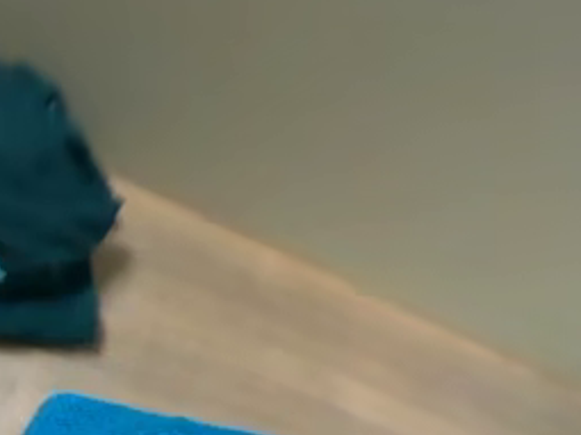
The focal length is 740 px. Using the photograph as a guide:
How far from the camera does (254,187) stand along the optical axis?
817mm

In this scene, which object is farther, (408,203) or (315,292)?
(315,292)

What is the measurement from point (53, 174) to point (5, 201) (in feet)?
0.179

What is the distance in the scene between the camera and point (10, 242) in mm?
633

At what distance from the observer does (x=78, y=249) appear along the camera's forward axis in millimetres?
673

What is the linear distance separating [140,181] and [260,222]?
0.461ft

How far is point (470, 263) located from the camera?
823 millimetres

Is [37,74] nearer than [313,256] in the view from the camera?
Yes

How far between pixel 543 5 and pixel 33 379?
53.4 cm

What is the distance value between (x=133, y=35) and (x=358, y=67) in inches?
8.39

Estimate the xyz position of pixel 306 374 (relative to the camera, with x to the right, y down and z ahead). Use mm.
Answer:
(18, 166, 771)

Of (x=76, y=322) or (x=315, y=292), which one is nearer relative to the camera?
(x=76, y=322)

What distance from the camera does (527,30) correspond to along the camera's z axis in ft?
2.050

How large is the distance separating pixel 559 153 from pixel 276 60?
28.2 cm

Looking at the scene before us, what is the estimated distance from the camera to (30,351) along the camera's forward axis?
0.666 m

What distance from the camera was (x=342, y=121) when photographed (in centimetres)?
73.2

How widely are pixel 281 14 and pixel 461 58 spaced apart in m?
0.163

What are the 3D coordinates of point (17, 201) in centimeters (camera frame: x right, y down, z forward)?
(-22.9, -1.2, 64.5)

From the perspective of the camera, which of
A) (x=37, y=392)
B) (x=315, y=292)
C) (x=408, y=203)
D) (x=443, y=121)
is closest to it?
(x=37, y=392)

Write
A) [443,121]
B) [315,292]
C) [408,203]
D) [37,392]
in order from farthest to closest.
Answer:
[315,292], [408,203], [443,121], [37,392]

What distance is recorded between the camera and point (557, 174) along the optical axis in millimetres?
717

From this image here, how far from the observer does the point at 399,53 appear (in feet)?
2.191

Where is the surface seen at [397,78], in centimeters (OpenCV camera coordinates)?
(9.9, -12.6, 68.4)
